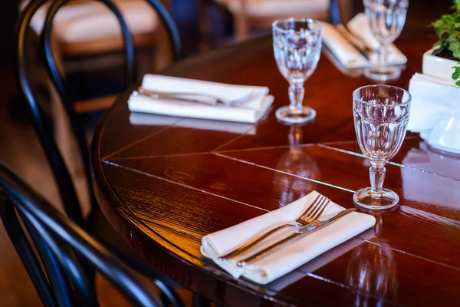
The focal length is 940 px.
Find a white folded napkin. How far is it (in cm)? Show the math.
Location: (290, 249)
Edge pixels: (202, 254), (374, 219)
Apparent size = sqrt((374 - 202)^2 + (254 - 219)^2) = 176 px
Actual size ≈ 21.0 cm
Depth = focal length * actual size / apparent size = 940 * 21.0 / 176 = 112.2 cm
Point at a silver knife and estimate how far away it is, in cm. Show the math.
Location: (294, 236)
Edge pixels: (238, 265), (354, 208)
Apparent size = sqrt((354 - 238)^2 + (265 - 208)^2) = 129 px
Actual size ≈ 15.9 cm
Depth = focal length * actual size / apparent size = 940 * 15.9 / 129 = 115.9 cm
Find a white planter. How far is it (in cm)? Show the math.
Location: (438, 66)
Edge pixels: (423, 58), (455, 81)
Apparent size = sqrt((455 - 423)^2 + (81 - 58)^2) = 39 px
Actual size ≈ 5.8 cm
Depth = focal length * actual size / apparent size = 940 * 5.8 / 39 = 139.8 cm
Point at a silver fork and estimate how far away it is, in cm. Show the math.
Location: (191, 96)
Edge pixels: (133, 91), (249, 97)
Apparent size = sqrt((249 - 133)^2 + (97 - 91)^2) = 116 px
Actual size ≈ 18.7 cm
Depth = focal length * actual size / apparent size = 940 * 18.7 / 116 = 151.5 cm
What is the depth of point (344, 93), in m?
1.586
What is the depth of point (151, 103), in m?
1.511
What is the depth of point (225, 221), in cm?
120.6
